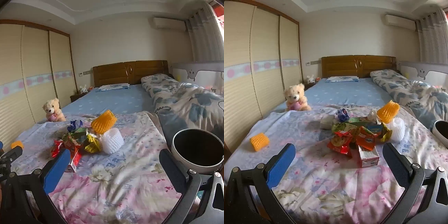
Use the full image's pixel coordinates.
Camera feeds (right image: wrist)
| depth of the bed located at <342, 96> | 1121 mm |
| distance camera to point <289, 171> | 236 mm |
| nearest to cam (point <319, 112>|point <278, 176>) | Point <278, 176> |
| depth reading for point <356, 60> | 2204 mm |
